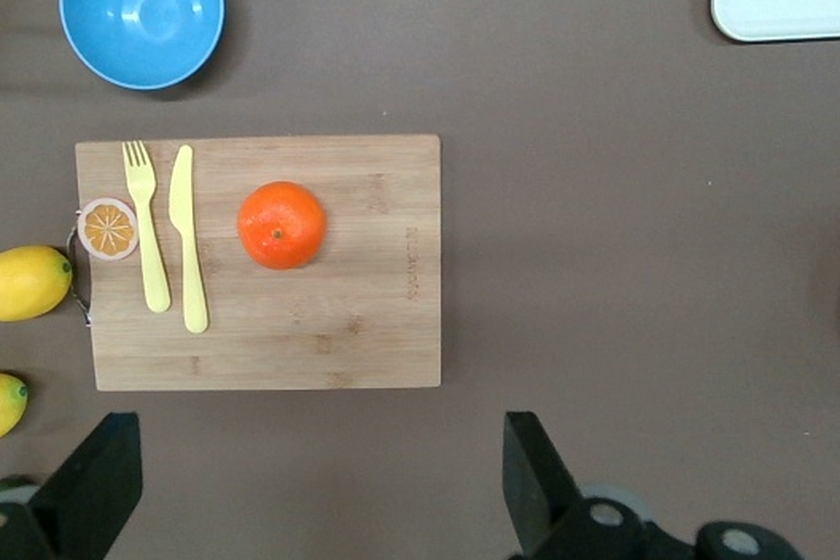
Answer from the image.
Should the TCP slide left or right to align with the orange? Left.
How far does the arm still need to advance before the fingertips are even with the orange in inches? 13.5 inches.
